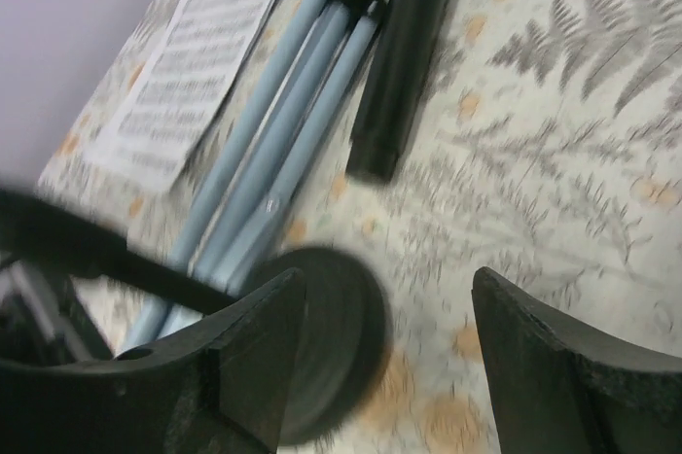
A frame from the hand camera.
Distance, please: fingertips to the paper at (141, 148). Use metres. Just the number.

0.403

